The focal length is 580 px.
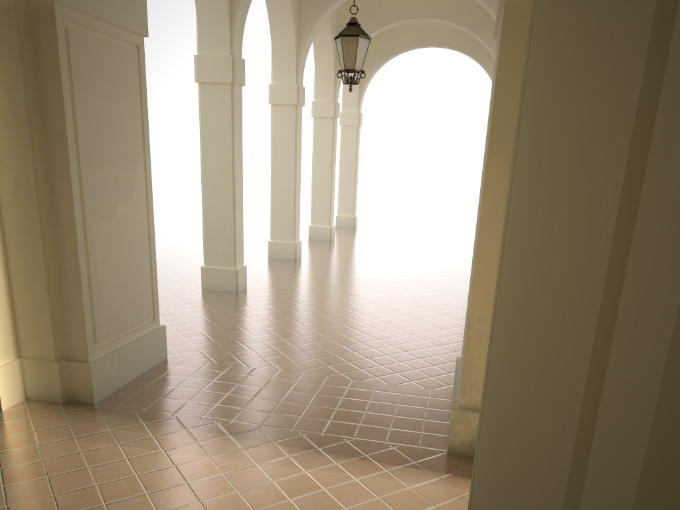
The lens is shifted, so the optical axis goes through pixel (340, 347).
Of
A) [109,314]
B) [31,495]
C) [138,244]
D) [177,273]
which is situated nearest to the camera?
[31,495]

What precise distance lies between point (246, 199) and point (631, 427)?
112 feet

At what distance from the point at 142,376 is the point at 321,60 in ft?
42.4

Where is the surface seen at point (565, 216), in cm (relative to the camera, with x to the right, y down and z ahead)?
(24, -14, 61)

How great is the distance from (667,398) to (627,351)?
0.21ft

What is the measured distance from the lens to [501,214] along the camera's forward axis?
4.53 meters

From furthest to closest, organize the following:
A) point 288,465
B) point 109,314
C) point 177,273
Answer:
point 177,273 → point 109,314 → point 288,465

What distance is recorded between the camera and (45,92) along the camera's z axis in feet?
16.5

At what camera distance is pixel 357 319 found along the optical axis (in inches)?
367

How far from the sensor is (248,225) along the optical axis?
828 inches

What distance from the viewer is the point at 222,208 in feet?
34.2

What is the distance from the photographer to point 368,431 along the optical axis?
217 inches

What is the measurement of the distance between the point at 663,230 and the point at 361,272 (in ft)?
42.7

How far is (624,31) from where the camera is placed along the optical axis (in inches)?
17.3

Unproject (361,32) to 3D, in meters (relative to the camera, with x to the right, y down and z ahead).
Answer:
(0.28, -4.03, 7.44)

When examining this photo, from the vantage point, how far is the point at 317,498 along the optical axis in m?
4.39

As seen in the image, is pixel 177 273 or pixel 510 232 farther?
pixel 177 273

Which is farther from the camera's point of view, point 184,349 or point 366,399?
point 184,349

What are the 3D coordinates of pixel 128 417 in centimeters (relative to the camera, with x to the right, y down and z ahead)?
(-203, 67, 558)

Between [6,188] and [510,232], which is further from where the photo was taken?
[6,188]

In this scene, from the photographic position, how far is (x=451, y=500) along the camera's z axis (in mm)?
4447

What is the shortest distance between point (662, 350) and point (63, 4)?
5.95m

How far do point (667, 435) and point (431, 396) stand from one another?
6.20 m
